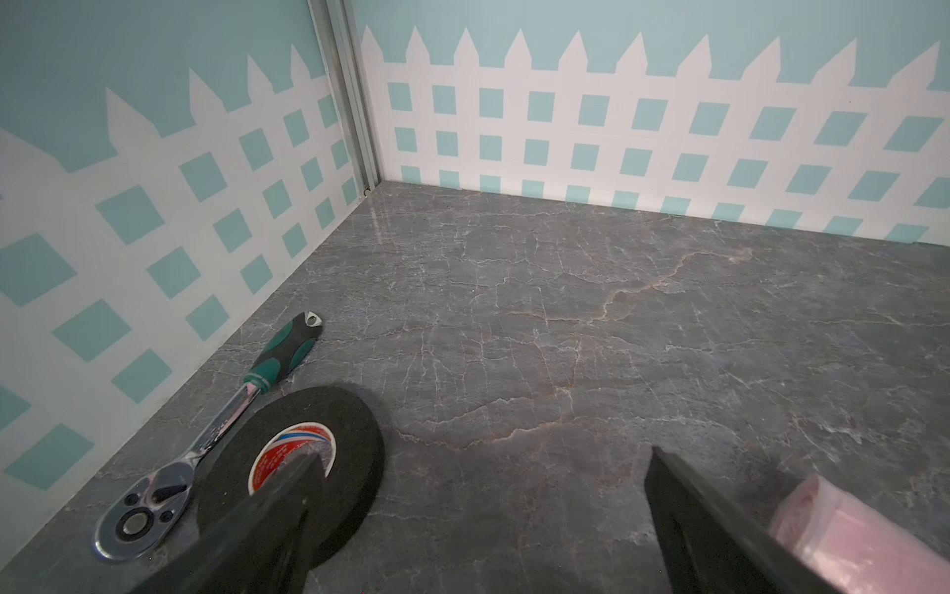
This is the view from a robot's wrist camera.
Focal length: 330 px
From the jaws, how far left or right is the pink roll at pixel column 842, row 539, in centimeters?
right by 14.7 cm
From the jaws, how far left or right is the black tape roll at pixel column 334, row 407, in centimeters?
left by 8.8 cm
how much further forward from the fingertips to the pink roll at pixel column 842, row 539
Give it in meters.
0.014 m
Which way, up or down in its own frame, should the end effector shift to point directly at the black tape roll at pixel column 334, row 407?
down
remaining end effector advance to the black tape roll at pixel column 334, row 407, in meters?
0.087 m
